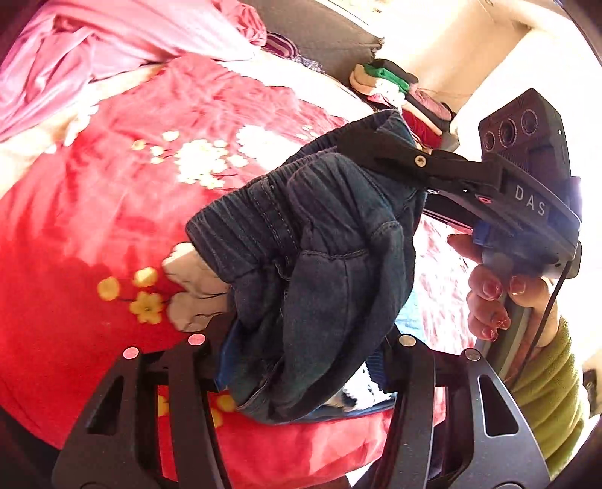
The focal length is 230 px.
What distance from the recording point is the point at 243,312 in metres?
0.094

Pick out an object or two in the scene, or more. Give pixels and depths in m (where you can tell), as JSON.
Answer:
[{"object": "red floral blanket", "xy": [94, 226]}, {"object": "dark blue denim pants", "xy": [320, 256], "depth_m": 0.081}]

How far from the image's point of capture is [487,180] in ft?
0.222

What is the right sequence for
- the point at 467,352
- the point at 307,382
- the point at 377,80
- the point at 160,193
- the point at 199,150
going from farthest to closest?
the point at 377,80, the point at 199,150, the point at 160,193, the point at 307,382, the point at 467,352

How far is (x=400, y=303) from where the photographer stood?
7.7 cm

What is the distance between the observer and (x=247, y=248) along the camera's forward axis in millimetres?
91

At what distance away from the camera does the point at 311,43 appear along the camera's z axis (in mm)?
1417

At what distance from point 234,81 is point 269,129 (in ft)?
0.791

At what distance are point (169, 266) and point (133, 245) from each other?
38 millimetres

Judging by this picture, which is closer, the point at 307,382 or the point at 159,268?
the point at 307,382

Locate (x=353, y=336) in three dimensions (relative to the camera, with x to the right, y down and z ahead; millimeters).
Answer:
(20, 36, 79)

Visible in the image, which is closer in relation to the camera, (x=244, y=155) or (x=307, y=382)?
(x=307, y=382)

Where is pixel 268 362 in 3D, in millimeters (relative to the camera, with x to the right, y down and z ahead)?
(-16, 59, 99)

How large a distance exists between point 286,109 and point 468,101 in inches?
83.04

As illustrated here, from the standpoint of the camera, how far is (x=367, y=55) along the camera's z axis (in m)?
1.558

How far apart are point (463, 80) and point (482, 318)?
2.714m

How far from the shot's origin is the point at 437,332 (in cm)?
28.9

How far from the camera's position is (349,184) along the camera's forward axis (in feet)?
0.263
